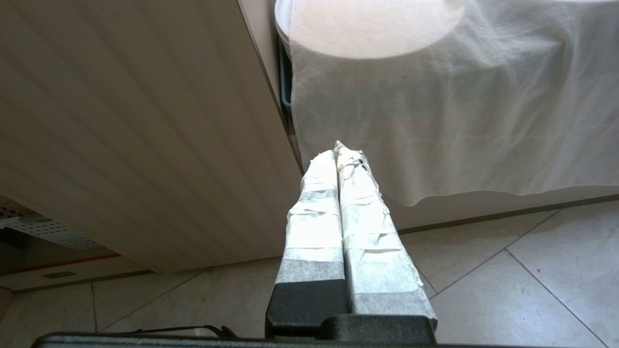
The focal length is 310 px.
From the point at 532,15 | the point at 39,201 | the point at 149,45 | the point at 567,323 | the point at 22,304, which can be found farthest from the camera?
the point at 22,304

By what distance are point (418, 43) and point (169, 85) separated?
26.4 centimetres

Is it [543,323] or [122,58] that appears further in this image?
[543,323]

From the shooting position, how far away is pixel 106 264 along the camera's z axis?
2.320 ft

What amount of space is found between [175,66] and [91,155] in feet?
0.607

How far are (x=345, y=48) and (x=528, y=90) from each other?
0.225 m

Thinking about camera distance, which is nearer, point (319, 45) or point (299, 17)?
point (319, 45)

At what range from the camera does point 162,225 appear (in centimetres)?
52.5

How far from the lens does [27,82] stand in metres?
0.277

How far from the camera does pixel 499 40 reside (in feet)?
1.137

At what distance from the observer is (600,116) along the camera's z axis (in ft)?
1.323

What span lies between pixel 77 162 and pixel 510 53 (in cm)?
52.7

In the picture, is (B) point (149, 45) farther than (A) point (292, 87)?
No

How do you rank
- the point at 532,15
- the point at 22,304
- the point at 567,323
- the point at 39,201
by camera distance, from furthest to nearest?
1. the point at 22,304
2. the point at 567,323
3. the point at 39,201
4. the point at 532,15

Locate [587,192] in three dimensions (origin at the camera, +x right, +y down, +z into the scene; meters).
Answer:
(0.570, 0.033, 0.625)

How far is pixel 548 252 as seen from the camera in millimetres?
627

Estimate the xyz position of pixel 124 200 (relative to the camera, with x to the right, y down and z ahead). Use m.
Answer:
(-0.279, 0.036, 0.451)

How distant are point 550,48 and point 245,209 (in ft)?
1.496

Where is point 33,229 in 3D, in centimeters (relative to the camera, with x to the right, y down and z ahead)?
(-57.5, 10.8, 62.2)

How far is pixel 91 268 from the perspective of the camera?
28.01 inches

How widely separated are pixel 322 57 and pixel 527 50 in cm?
23.1

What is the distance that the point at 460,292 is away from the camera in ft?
2.000

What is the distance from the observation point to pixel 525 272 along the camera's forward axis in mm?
613
